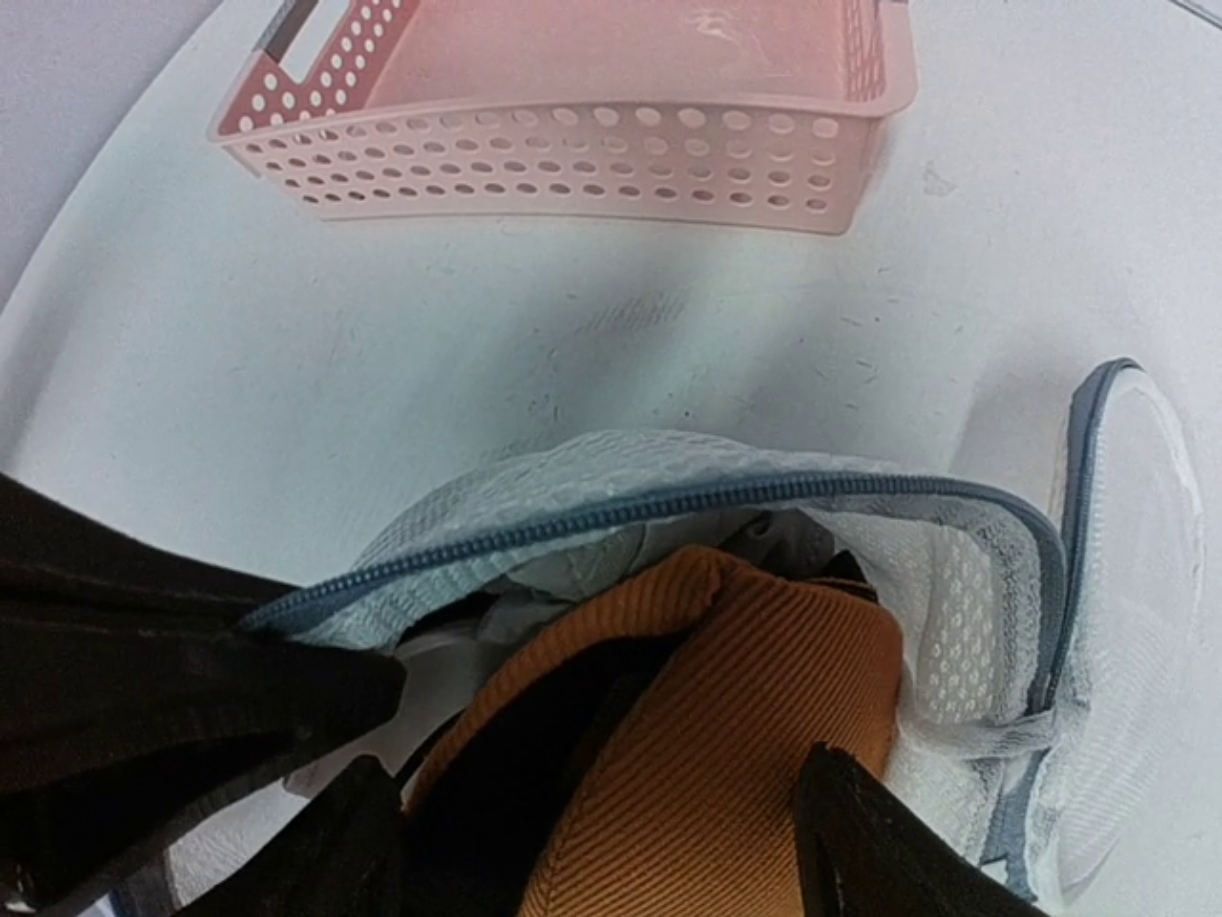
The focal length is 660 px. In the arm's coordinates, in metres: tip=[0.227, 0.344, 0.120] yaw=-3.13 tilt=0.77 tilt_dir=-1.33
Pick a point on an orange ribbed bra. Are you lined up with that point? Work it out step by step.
Orange ribbed bra: at (736, 736)
Going straight down, the gripper lands at: (601, 788)
Offset right in the picture ≈ 0.021 m
Offset up in the picture ≈ 0.009 m
Picture right, in the arm's axes = (cos(yaw), sin(yaw)) = (cos(-3.13), sin(-3.13)) = (-1.000, -0.012)
Picture up, in the arm's axes = (-sin(yaw), cos(yaw)) = (0.012, -1.000)
Move = offset right × picture right + offset up × picture up = 0.021 × (-1.000, -0.012) + 0.009 × (0.012, -1.000) = (-0.021, -0.009) m
Target = tip + move = (0.227, 0.344) + (-0.021, -0.009) = (0.206, 0.335) m
Distance to move = √((-0.021)² + (-0.009)²) = 0.023 m
Lined up (within 0.02 m)? 0.023 ≥ 0.02, so no
